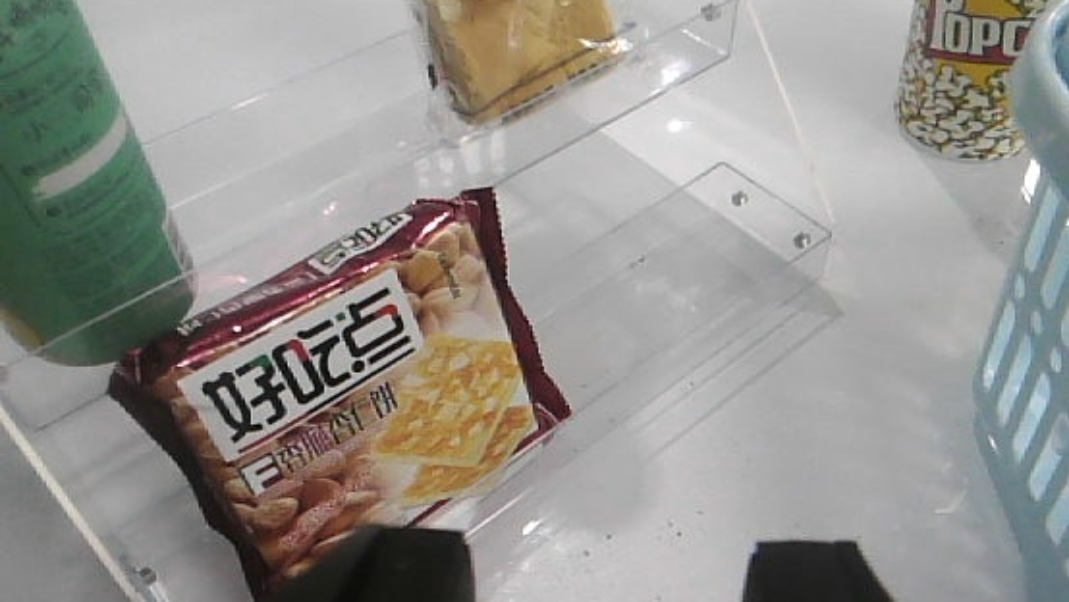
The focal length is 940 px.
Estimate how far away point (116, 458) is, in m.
0.43
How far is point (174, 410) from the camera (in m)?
0.30
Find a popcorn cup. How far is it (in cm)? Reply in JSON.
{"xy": [979, 6], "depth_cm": 48.9}
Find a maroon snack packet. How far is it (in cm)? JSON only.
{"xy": [371, 388], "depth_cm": 34.1}
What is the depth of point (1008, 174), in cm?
55.6
